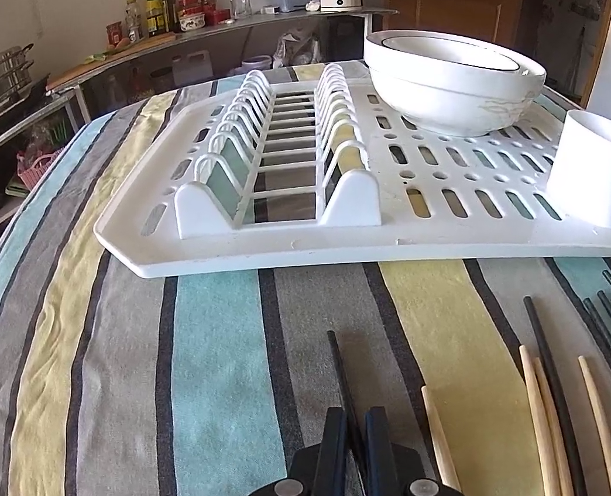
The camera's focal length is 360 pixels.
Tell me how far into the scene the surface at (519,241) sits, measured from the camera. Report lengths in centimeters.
17.0 centimeters
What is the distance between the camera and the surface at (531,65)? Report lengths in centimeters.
24.3 centimeters
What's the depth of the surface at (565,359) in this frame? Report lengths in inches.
5.0 inches
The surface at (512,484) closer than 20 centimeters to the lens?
yes
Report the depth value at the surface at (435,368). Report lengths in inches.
5.2 inches
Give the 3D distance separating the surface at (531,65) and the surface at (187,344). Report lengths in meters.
0.335 meters
